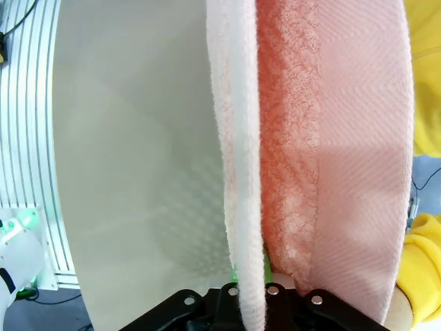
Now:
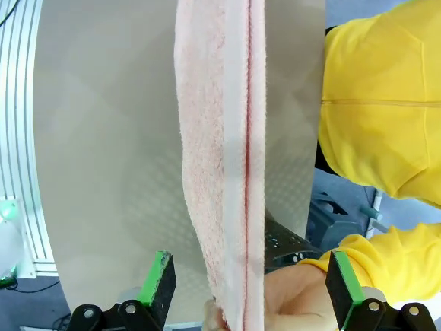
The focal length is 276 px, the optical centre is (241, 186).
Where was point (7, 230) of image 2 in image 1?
[28, 240]
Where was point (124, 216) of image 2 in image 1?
[153, 228]
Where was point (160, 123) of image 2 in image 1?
[194, 125]
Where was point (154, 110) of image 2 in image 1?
[187, 111]
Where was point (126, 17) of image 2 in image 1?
[154, 10]
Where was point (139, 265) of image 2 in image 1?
[169, 280]
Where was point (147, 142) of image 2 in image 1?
[179, 146]
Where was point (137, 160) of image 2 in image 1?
[168, 166]
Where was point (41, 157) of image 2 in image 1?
[61, 162]
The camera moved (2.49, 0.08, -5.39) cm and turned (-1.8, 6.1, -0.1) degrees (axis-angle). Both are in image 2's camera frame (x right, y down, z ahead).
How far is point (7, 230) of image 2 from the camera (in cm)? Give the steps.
Match in image 1: (28, 240)
Lens distortion: too large to triangulate
Depth by eye ~ 52.3 cm
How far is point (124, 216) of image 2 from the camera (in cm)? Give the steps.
Match in image 1: (153, 228)
Lens distortion: too large to triangulate
Depth by eye ~ 52.0 cm
